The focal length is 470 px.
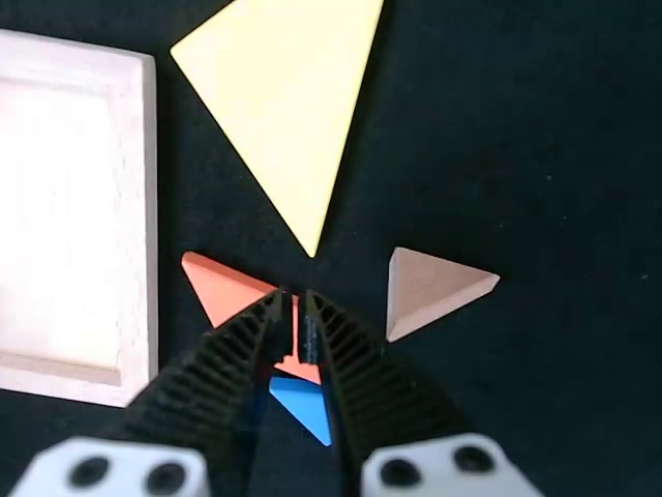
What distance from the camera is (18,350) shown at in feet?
0.550

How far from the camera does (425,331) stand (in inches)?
6.34

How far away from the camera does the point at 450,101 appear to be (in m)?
0.127

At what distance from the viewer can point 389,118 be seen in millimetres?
129

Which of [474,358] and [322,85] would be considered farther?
[474,358]

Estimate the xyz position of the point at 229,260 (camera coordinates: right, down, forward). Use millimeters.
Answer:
(-31, 6, 150)

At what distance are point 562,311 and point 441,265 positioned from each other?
46 millimetres

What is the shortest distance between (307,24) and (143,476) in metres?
0.104

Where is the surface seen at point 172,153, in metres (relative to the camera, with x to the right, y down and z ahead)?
(-0.044, -0.025, 0.135)

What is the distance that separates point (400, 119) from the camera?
0.129 meters

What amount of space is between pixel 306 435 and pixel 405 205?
0.335 ft

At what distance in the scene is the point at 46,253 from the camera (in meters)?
0.149

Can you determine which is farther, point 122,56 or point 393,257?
point 393,257

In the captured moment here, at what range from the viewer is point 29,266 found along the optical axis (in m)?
0.152

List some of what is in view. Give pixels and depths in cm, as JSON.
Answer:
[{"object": "plain wooden triangle", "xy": [430, 290], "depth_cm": 14.1}]

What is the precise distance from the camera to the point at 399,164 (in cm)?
13.5
